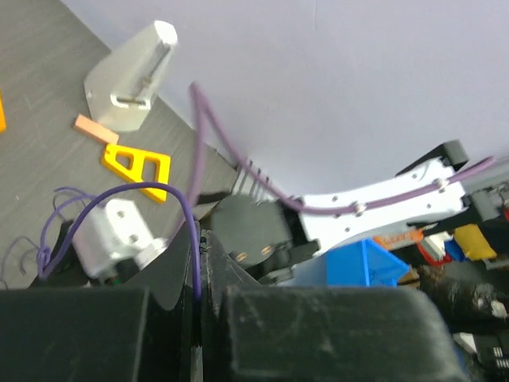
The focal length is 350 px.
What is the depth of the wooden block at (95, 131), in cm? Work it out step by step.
Real size: about 7.5 cm
Edge pixels: (75, 120), (116, 142)
Size in pixels = sqrt((116 - 75)^2 + (142 - 120)^2) = 47 px
Depth = focal length * real size / size in pixels = 350 * 7.5 / 47 = 55.9 cm
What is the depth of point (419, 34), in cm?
56.3
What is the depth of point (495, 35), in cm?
52.7
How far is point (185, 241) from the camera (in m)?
0.115
